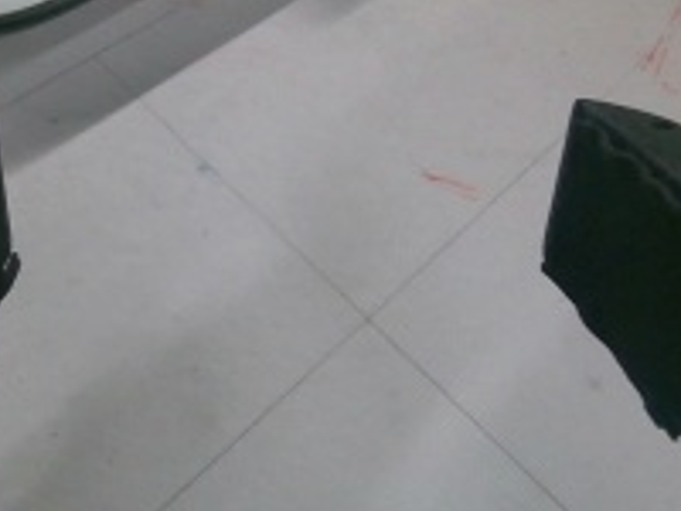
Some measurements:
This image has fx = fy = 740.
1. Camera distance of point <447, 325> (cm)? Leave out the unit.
16.0
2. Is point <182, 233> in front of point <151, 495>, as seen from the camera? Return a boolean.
False
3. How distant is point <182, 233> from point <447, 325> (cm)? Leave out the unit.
5.9
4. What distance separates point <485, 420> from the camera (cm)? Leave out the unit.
15.2
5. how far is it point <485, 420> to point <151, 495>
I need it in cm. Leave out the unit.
6.6
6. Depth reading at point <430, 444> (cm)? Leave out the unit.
14.7
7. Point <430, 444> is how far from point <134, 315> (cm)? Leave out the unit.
6.3
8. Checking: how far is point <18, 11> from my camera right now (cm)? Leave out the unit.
13.5
